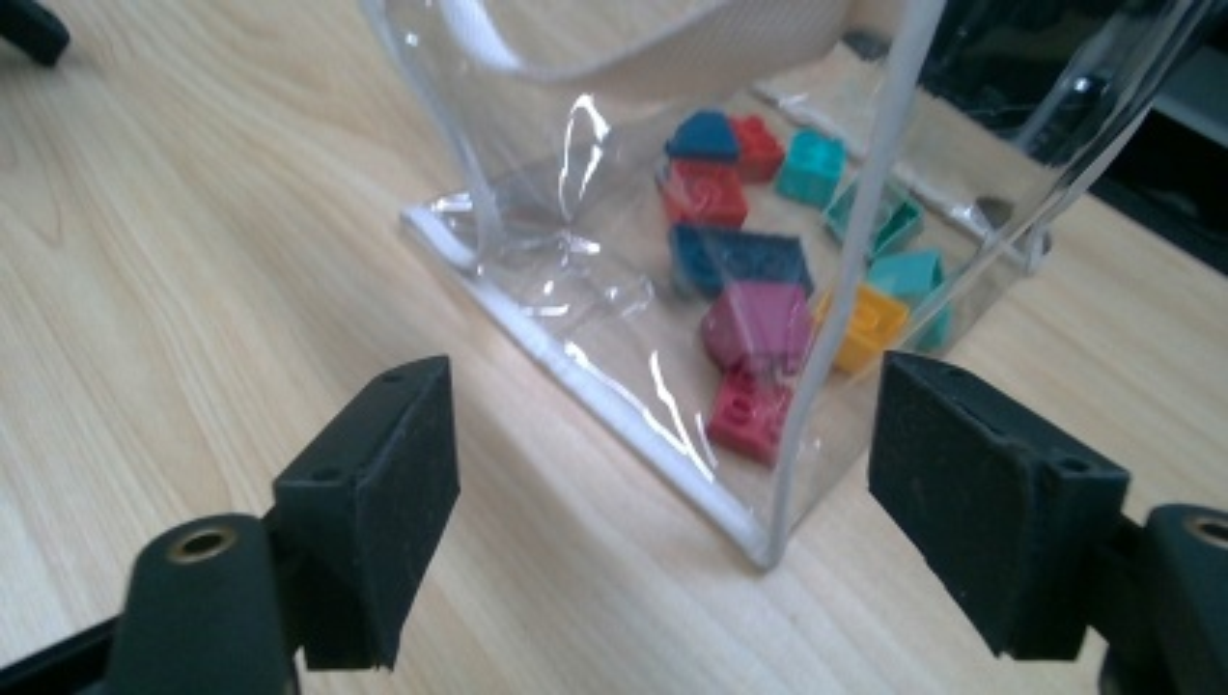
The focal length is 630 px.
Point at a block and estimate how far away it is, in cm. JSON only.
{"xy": [806, 180], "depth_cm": 32.0}
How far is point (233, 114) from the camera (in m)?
0.290
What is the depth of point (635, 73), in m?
0.147
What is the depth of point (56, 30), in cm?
27.2
